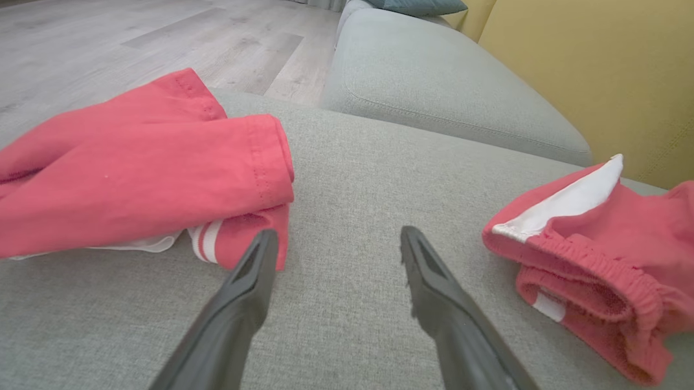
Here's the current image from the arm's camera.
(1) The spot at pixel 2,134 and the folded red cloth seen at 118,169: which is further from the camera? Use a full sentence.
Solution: Between the folded red cloth seen at 118,169 and the spot at pixel 2,134, the one that lies farther from the camera is the spot at pixel 2,134.
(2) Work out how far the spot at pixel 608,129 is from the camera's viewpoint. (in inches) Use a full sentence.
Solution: Seen from the camera, the spot at pixel 608,129 lies at a depth of 26.7in.
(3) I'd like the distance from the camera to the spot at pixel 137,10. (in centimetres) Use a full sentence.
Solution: The depth of the spot at pixel 137,10 is 189.8cm.
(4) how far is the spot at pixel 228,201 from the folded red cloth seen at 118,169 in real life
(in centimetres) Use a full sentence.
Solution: The folded red cloth seen at 118,169 and the spot at pixel 228,201 are 5.6cm apart.
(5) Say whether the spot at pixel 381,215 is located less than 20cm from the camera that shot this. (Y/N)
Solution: N
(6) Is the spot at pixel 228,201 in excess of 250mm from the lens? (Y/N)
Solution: N
